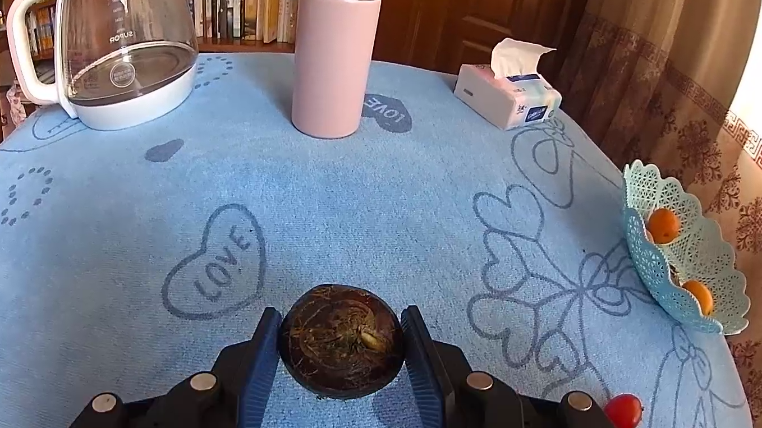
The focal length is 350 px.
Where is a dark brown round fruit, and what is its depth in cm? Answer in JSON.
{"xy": [339, 336], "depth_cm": 10.4}
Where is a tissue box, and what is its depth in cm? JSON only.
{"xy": [514, 101], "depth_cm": 33.3}
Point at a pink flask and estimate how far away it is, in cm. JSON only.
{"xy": [339, 2], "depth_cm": 20.9}
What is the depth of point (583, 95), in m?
0.753
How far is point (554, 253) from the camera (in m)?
0.232
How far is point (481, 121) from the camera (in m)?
0.362
